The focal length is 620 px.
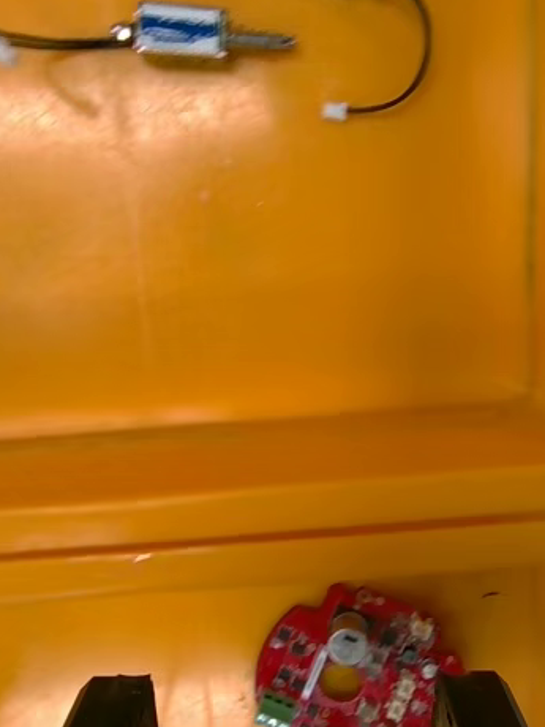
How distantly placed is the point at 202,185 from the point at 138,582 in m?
0.143

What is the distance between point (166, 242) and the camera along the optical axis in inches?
9.51

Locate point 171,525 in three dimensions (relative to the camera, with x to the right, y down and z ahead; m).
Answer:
(-0.031, 0.050, 0.192)

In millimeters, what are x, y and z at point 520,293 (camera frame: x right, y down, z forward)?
(98, -28, 244)

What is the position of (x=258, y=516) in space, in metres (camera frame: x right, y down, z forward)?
(-0.004, 0.047, 0.191)

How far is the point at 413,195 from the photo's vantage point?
238 mm

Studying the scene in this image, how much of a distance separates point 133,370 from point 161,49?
0.115 metres

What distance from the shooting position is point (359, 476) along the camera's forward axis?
0.192 metres

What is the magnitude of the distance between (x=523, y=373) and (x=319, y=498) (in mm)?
113

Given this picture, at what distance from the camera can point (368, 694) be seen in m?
0.261

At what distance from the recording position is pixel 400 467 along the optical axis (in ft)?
0.644

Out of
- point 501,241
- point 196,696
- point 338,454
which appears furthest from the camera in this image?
point 196,696

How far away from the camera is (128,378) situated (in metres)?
0.251

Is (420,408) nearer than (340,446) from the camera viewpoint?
No

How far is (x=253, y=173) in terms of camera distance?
0.237m

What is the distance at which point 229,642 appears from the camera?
0.882 ft

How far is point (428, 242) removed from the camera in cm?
24.1

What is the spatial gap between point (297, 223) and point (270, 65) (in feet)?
0.185

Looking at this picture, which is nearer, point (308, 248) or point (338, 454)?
point (338, 454)

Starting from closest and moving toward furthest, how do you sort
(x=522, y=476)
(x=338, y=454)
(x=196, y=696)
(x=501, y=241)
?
(x=522, y=476)
(x=338, y=454)
(x=501, y=241)
(x=196, y=696)

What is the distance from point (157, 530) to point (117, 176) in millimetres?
131

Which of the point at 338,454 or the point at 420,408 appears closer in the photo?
the point at 338,454
